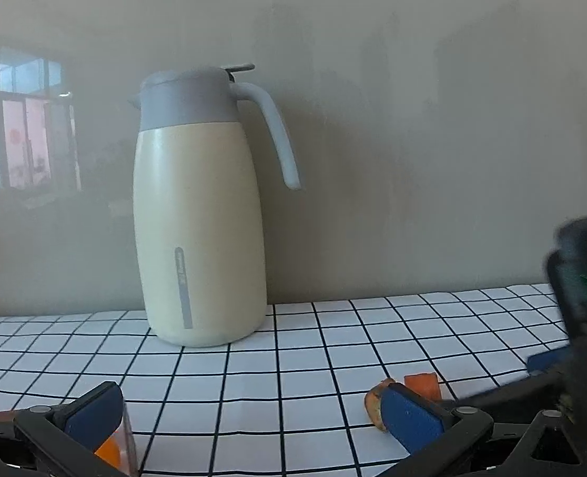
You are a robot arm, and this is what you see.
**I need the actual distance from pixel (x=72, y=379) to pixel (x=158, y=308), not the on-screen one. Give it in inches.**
4.4 inches

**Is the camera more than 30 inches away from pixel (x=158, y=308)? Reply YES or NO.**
NO

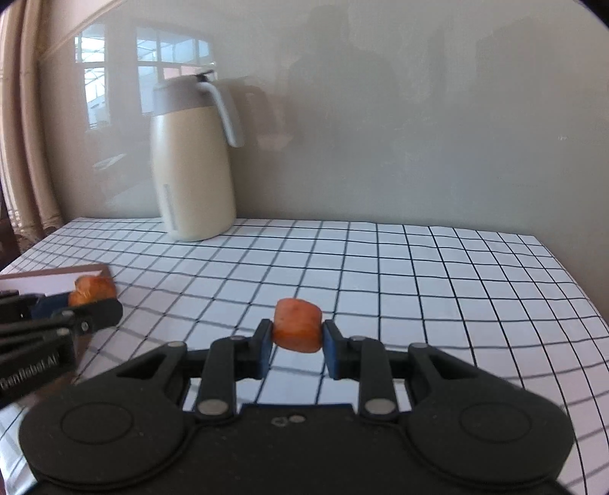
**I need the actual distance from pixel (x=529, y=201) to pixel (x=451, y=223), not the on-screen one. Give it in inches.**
6.9 inches

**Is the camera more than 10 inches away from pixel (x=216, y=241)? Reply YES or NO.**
YES

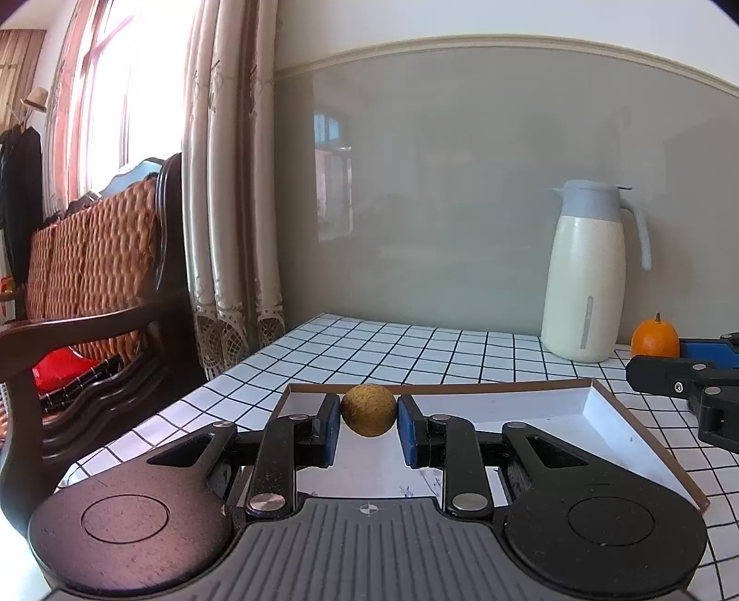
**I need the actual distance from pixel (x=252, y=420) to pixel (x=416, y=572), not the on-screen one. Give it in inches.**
13.8 inches

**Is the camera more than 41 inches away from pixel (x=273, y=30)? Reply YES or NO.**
NO

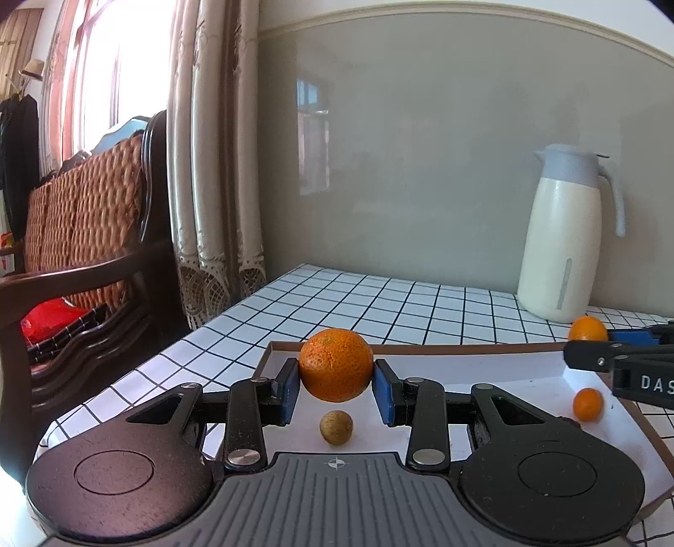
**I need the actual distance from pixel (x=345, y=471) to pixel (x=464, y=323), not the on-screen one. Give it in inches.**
16.2 inches

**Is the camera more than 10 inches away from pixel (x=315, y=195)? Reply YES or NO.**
YES

